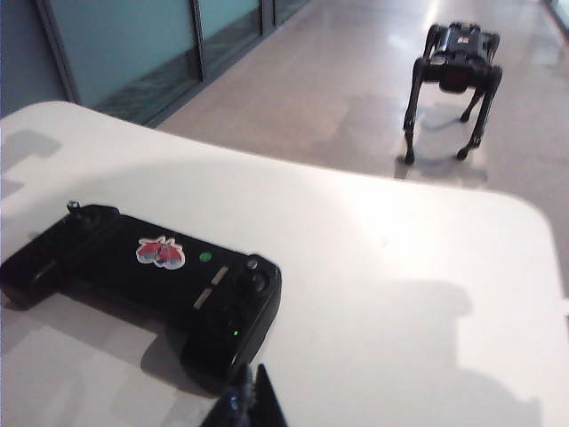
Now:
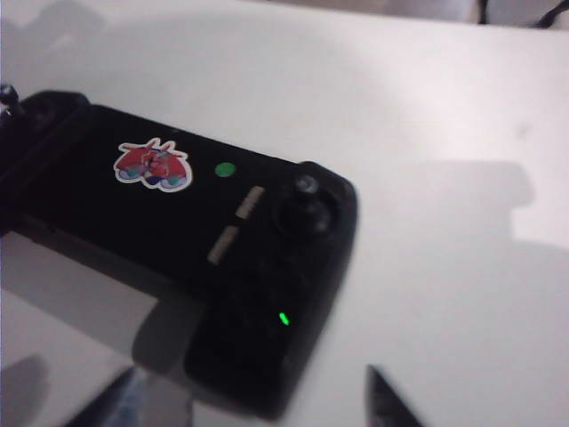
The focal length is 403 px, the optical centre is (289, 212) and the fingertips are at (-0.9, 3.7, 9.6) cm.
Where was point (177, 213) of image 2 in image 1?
[175, 280]
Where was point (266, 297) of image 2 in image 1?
[227, 323]
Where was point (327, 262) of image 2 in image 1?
[261, 307]
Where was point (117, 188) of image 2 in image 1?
[138, 266]
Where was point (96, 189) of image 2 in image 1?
[125, 265]
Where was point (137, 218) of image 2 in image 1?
[150, 283]
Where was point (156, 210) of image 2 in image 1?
[162, 279]
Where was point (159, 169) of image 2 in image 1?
[164, 255]
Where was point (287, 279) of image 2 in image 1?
[239, 315]
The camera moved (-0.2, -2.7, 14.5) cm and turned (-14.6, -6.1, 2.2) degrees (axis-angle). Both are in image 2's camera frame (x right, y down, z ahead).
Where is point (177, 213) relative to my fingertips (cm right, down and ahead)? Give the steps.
In image 1: (175, 280)
Lens distortion: small
With the camera's turn undone = (175, 280) rotated by (14.6, 6.1, -2.2) degrees = (222, 180)
Disparity in x = 222 − 177 = 45 px
Pixels from centre = 222 − 289 = -67 px
Depth = (focal length × move right − pixels from centre × move ahead) ÷ disparity = (403 × (-0.2) − (-67) × 14.5) ÷ 45 = (-80.6 − (-971.5)) ÷ 45 = 890.9 ÷ 45 = 19.8 cm
Right of the camera = (x − centre x) × depth ÷ focal length = (177 − 289) × 19.8 ÷ 403 = -5.5 cm
Down from the camera = (y − centre y) × depth ÷ focal length = (213 − 212) × 19.8 ÷ 403 = 0.0 cm
Offset = (right, down, depth) − fingertips = (-5.5, 0.0, 19.8) − (-0.9, 3.7, 9.6) = (-4.6, -3.7, 10.2) cm
Between the fingers? no
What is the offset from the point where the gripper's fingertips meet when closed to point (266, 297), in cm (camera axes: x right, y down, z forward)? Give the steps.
In image 1: (227, 323)
Lens distortion: small
With the camera's turn undone = (227, 323) rotated by (14.6, 6.1, -2.2) degrees = (274, 218)
Disparity in y = 218 − 297 = -79 px
Pixels from centre = 218 − 212 = 6 px
Depth = (focal length × move down − pixels from centre × move ahead) ÷ disparity = (403 × (-2.7) − 6 × 14.5) ÷ (-79) = (-1088.1 − 87) ÷ (-79) = -1175.1 ÷ (-79) = 14.9 cm
Right of the camera = (x − centre x) × depth ÷ focal length = (266 − 289) × 14.9 ÷ 403 = -0.9 cm
Down from the camera = (y − centre y) × depth ÷ focal length = (297 − 212) × 14.9 ÷ 403 = 3.1 cm
Offset = (right, down, depth) − fingertips = (-0.9, 3.1, 14.9) − (-0.9, 3.7, 9.6) = (0.0, -0.6, 5.3) cm
Between the fingers? no
